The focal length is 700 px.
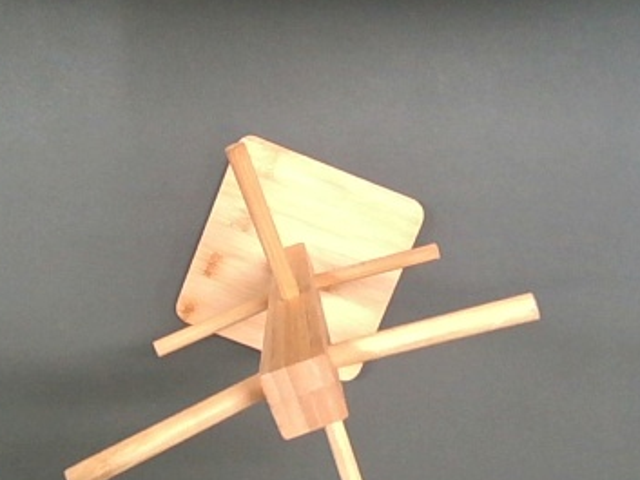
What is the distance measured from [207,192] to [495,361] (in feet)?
0.92

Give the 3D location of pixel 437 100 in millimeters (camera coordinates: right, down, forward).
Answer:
(94, -112, 574)

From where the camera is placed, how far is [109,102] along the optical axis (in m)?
0.56

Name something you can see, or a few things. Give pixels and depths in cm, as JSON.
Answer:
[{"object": "wooden rack", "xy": [296, 321], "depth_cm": 28.7}]

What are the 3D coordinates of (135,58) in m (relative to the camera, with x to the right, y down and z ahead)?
(-0.148, -0.144, 0.559)

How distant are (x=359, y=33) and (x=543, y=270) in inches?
9.69

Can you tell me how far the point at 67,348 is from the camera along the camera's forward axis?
22.71 inches

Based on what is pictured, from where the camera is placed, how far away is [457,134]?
0.58 metres

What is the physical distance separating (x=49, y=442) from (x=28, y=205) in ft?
0.66

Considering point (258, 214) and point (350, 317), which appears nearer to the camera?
point (258, 214)

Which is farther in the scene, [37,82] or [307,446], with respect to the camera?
[307,446]

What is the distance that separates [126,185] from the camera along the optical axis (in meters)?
0.57

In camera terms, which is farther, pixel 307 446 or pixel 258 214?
pixel 307 446

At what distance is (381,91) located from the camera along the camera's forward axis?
57.1cm

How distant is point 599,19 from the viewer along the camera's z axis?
1.883 feet

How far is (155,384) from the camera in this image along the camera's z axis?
0.58m

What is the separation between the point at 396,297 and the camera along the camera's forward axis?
23.15 inches

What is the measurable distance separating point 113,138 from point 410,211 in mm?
246
